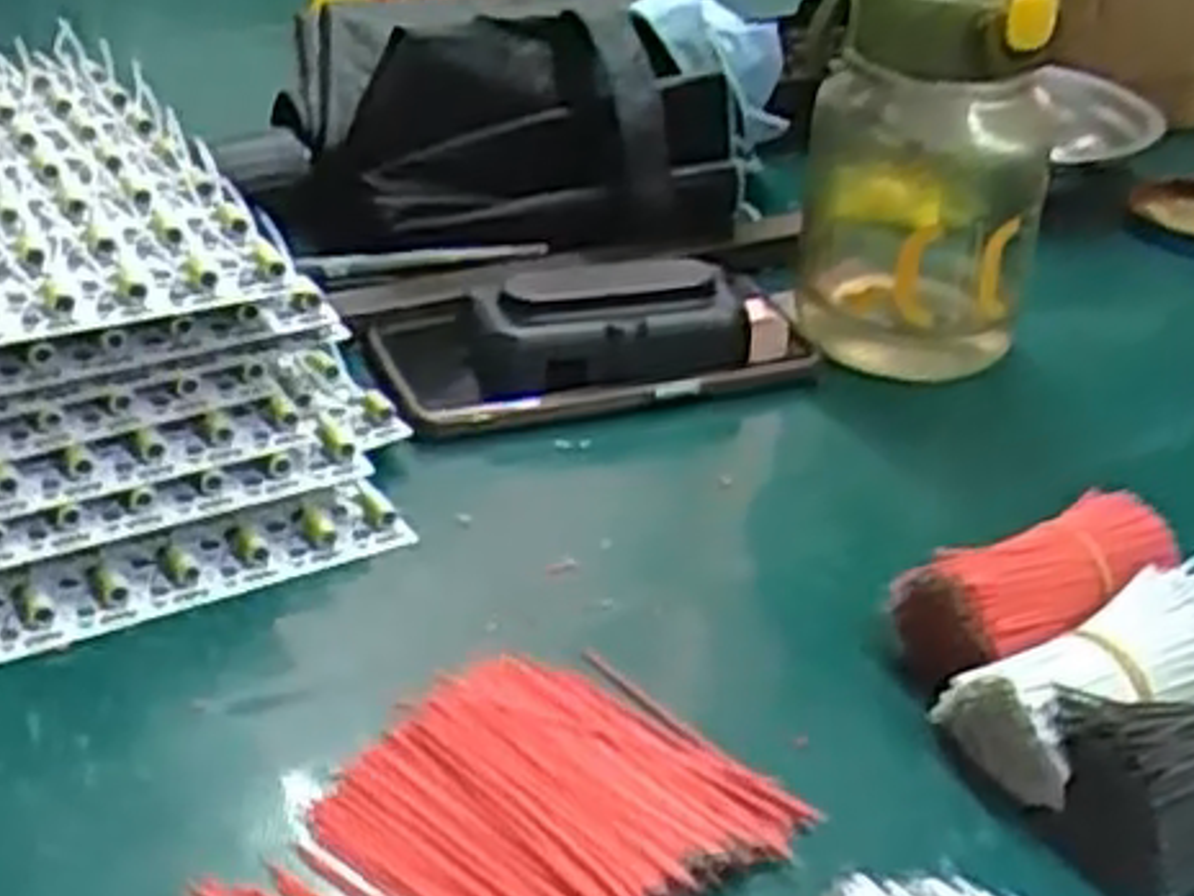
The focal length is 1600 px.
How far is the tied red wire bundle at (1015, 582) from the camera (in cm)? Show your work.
Opposite edges: (897, 651), (1166, 521)
Actual size: about 8.8 cm
Size in pixels = sqrt((1166 - 897)^2 + (651 - 521)^2) = 299 px
Distance = focal length * actual size / size in pixels = 1600 * 8.8 / 299 = 47.1 cm
